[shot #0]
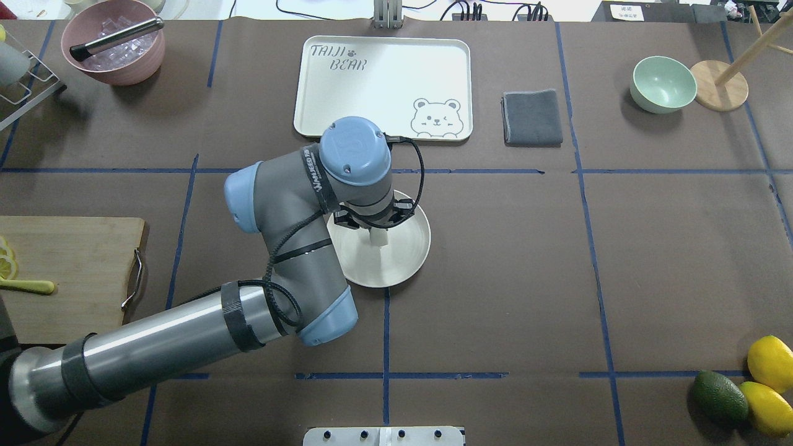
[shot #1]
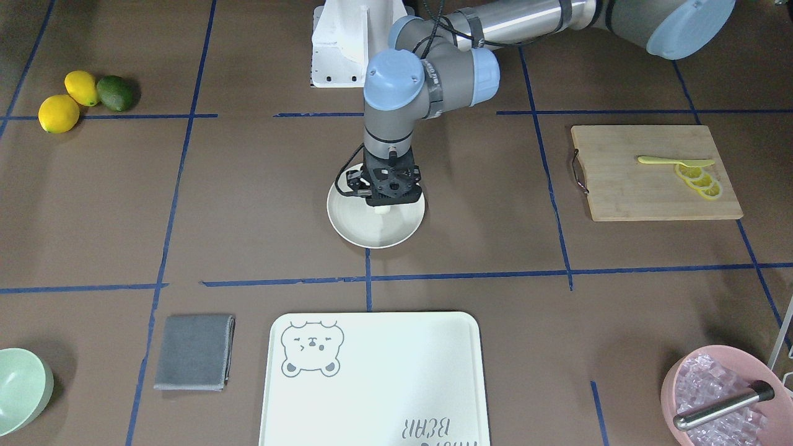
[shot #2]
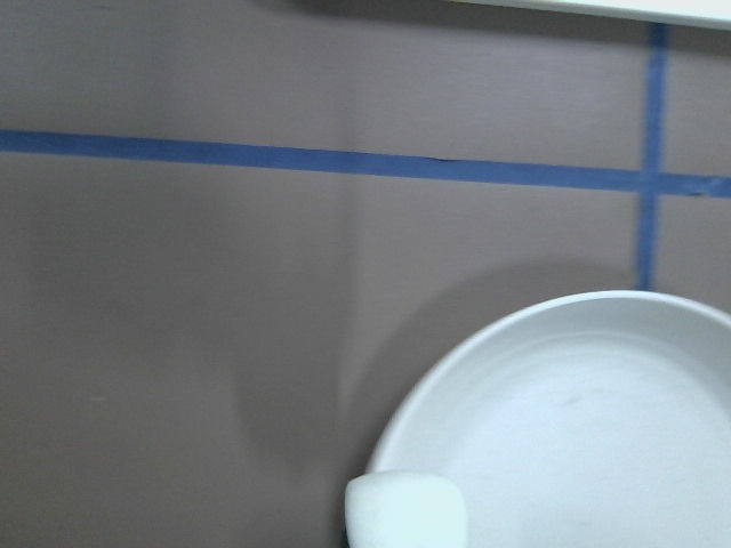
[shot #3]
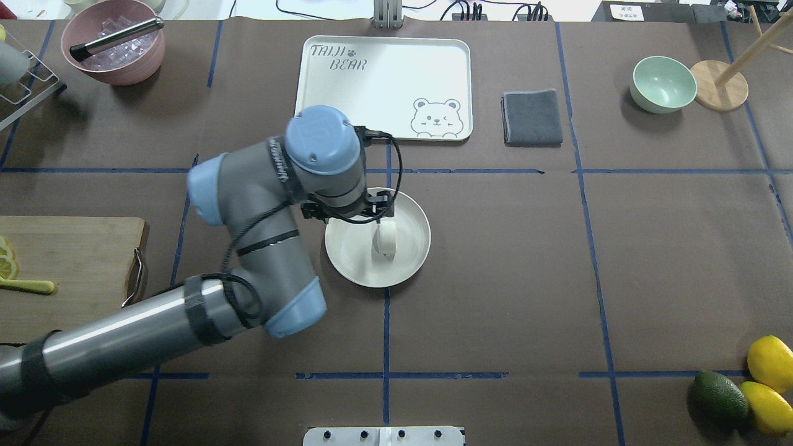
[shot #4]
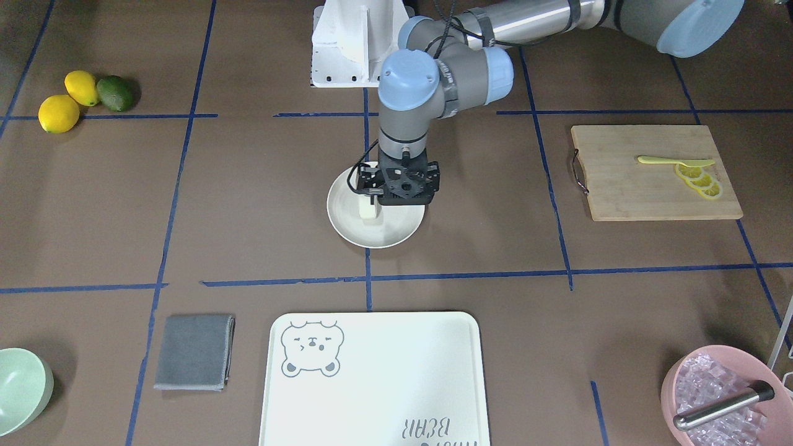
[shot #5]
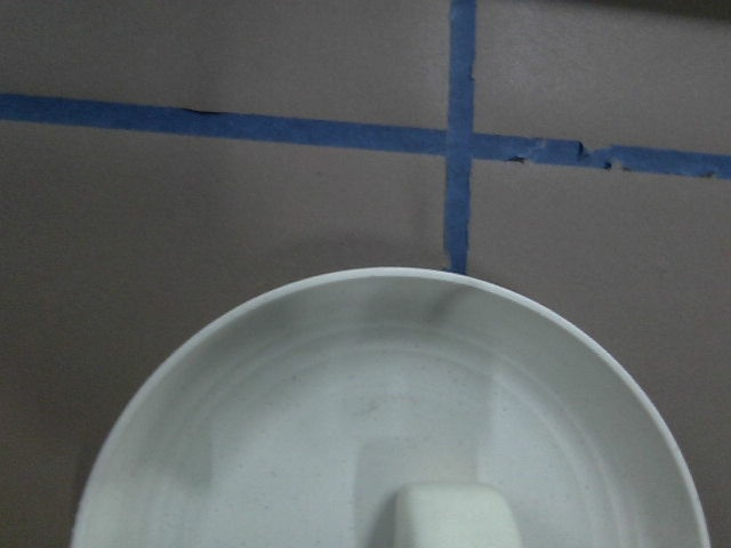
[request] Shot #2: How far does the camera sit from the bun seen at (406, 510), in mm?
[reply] About 141 mm
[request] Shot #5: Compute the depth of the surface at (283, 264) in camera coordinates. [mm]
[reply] About 195 mm
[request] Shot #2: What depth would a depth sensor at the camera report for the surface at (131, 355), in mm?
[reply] About 225 mm
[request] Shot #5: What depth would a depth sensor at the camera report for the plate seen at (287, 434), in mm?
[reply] About 186 mm
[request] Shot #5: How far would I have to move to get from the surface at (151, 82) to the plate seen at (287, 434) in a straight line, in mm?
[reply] About 138 mm
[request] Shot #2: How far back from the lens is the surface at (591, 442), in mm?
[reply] About 233 mm
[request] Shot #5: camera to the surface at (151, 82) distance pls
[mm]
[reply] About 196 mm
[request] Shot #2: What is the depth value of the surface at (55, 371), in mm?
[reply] About 223 mm
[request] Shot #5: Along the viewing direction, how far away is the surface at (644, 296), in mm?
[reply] About 203 mm
